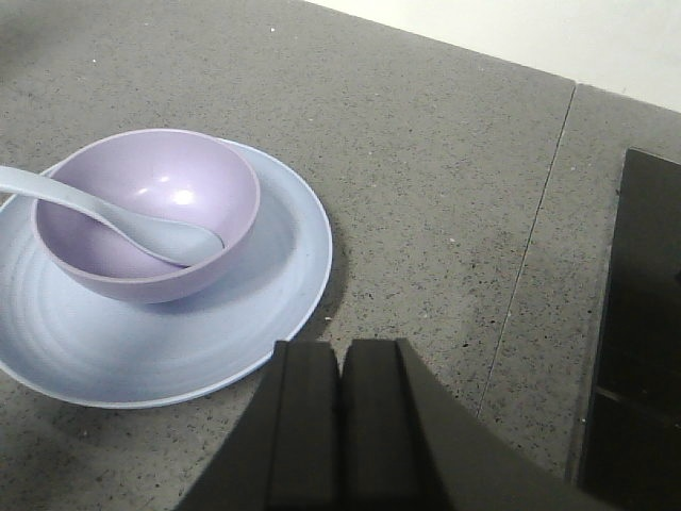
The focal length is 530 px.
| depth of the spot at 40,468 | 11 in |
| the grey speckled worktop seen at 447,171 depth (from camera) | 18 in |
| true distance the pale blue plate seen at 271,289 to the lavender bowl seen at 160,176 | 5 in |
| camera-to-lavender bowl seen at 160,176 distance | 15 in |
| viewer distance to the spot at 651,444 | 12 in |
